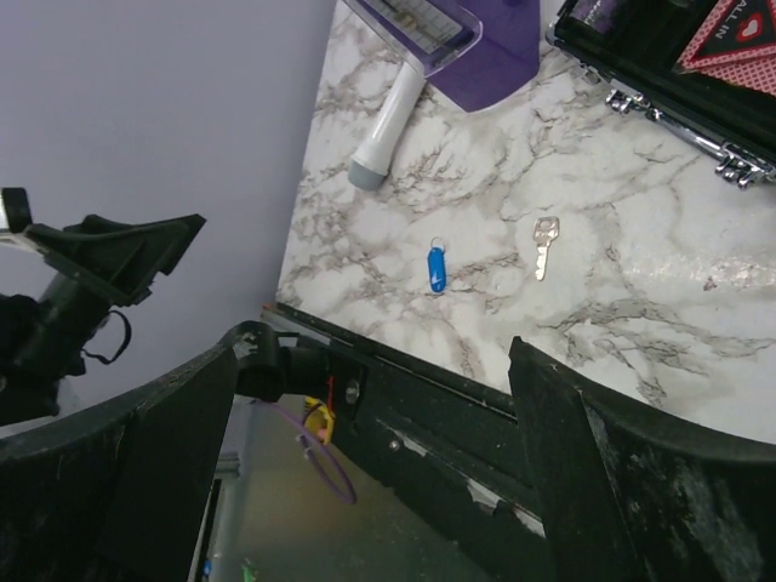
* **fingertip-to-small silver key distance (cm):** 28.6
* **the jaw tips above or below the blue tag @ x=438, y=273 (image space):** below
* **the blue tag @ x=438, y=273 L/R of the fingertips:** right
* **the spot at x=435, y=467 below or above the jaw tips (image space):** below
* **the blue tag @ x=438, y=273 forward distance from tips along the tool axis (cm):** 25.0
